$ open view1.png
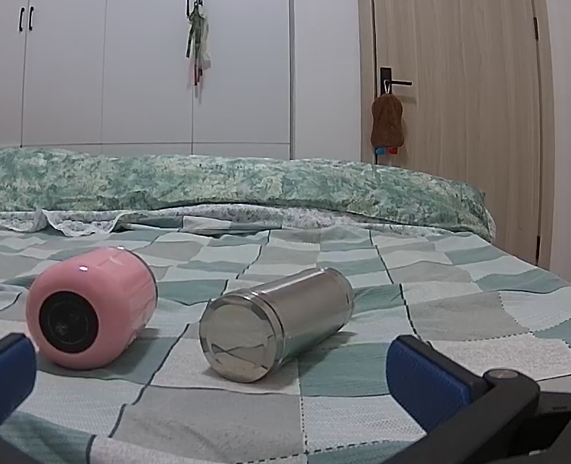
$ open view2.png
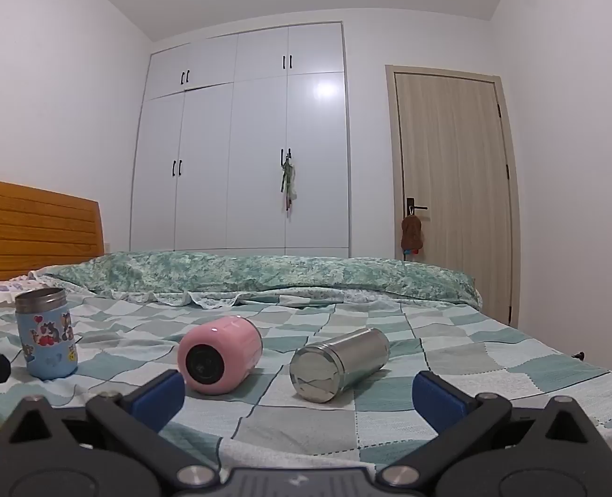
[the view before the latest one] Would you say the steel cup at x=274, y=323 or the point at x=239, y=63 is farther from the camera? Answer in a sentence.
Given the steel cup at x=274, y=323 and the point at x=239, y=63, the farther one from the lens is the point at x=239, y=63.
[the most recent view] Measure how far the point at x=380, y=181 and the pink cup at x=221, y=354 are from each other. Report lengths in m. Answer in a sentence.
The segment joining the point at x=380, y=181 and the pink cup at x=221, y=354 has a length of 2.14 meters.
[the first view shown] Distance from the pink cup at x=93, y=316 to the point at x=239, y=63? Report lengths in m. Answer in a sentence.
The real-world distance between the point at x=239, y=63 and the pink cup at x=93, y=316 is approximately 2.09 meters.
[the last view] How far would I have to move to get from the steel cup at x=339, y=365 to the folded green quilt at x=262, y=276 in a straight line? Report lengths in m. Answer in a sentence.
The distance from the steel cup at x=339, y=365 to the folded green quilt at x=262, y=276 is 0.88 meters.
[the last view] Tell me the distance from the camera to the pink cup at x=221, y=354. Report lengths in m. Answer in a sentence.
Looking through the camera, the pink cup at x=221, y=354 is about 0.35 meters away.
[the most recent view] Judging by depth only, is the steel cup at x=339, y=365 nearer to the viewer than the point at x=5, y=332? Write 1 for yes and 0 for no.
1
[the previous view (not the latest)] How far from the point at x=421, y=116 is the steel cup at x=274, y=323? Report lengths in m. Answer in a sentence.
The vector from the steel cup at x=274, y=323 to the point at x=421, y=116 has a length of 2.10 meters.
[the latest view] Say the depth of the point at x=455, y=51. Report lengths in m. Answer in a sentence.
From the lens, the point at x=455, y=51 is about 2.29 meters away.
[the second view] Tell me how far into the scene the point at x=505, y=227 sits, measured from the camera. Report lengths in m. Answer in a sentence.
Relative to the camera, the point at x=505, y=227 sits at a depth of 2.18 meters.
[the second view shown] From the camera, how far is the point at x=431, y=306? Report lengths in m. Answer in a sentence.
As far as I can tell, the point at x=431, y=306 is 0.99 meters from the camera.
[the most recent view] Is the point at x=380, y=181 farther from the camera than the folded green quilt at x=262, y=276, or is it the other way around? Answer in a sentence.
Out of the point at x=380, y=181 and the folded green quilt at x=262, y=276, the one further from the camera is the point at x=380, y=181.
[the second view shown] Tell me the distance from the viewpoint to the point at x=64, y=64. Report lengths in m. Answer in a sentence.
The z-distance from the camera to the point at x=64, y=64 is 1.67 meters.
